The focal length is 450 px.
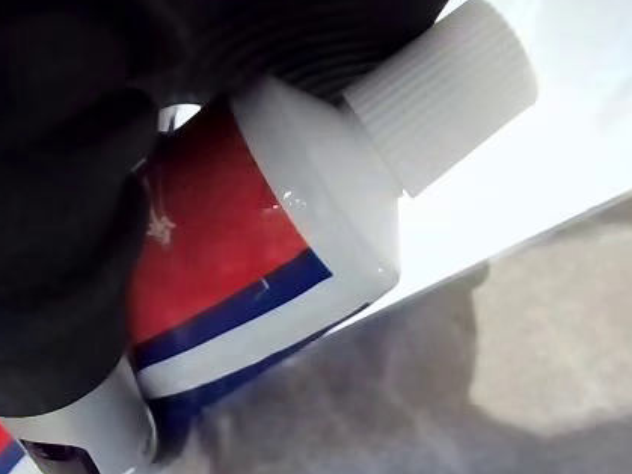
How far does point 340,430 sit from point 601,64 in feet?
0.360

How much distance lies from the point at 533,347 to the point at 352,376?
0.034 meters

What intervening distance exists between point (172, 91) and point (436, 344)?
66 millimetres

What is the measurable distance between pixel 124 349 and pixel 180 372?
0.015 m

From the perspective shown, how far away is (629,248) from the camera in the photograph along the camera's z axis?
88 mm

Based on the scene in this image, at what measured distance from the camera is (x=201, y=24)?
0.064 meters

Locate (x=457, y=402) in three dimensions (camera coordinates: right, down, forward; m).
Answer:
(0.024, 0.029, 0.079)

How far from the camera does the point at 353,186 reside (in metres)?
0.082

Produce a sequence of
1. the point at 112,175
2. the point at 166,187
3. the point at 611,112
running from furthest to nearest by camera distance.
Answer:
1. the point at 611,112
2. the point at 166,187
3. the point at 112,175

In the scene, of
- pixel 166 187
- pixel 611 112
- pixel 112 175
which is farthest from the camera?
pixel 611 112

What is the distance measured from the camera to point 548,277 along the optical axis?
91 mm

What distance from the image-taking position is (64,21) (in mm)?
49

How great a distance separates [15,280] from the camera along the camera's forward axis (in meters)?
0.061

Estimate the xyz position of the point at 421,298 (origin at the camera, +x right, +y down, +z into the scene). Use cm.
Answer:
(2.3, 1.4, 10.2)

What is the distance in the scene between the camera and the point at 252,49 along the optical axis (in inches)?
2.88

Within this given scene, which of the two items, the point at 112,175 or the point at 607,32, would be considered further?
the point at 607,32

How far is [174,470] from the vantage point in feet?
0.381

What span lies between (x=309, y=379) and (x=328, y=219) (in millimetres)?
49

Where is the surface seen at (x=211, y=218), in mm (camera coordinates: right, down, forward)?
(-19, -3, 81)

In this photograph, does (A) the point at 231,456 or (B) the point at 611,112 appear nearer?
(A) the point at 231,456

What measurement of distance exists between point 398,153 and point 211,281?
4.1 cm

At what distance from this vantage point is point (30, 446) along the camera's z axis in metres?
0.089

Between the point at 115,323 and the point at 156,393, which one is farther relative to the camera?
the point at 156,393
